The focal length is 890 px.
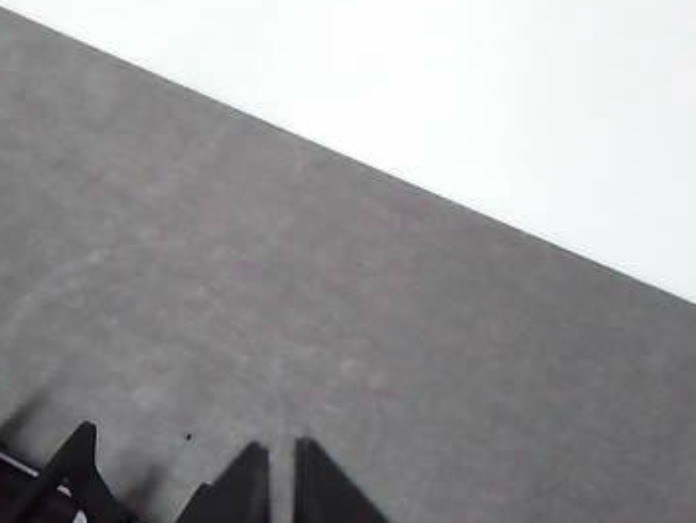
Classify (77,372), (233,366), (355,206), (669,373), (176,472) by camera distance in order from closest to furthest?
(176,472), (77,372), (233,366), (669,373), (355,206)

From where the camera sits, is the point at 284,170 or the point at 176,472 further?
the point at 284,170

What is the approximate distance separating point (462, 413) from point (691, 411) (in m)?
0.152

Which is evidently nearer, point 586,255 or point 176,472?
point 176,472

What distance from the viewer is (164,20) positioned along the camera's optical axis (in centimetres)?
66.4

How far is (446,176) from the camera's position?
0.661 metres

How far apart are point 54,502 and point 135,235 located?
21.3 centimetres

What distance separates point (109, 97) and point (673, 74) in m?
0.388

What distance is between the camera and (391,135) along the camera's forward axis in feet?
2.154

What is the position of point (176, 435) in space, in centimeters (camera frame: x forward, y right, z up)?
(45.6, -8.9, -9.0)

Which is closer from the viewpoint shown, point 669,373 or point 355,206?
point 669,373

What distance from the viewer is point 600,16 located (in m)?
0.561

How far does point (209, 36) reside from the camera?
0.659 meters

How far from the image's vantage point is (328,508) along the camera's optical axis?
99 mm

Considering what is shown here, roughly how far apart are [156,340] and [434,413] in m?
0.164

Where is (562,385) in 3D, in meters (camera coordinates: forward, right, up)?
(0.554, 0.130, -0.076)

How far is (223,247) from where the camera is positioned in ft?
1.864

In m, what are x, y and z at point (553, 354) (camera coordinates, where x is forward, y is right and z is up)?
(0.573, 0.128, -0.058)

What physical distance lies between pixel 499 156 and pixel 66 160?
0.990 ft

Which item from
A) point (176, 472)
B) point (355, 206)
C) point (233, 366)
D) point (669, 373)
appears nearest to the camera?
point (176, 472)

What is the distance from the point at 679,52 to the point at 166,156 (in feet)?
1.108

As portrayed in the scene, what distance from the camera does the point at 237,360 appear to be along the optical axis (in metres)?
0.503

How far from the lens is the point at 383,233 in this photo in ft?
2.029
